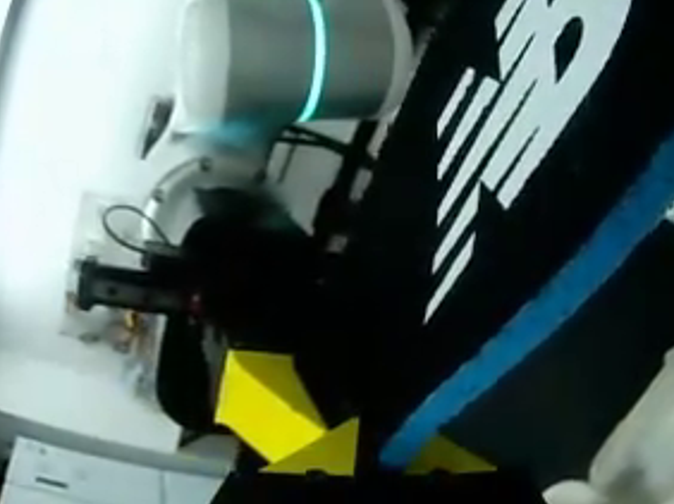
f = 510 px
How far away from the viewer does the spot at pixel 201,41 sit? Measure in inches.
12.1 inches

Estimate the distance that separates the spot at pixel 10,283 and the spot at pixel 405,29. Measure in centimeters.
373.8 centimeters

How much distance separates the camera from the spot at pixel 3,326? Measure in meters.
3.261 meters

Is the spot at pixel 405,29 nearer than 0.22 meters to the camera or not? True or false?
false

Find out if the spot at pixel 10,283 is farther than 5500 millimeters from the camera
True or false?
false

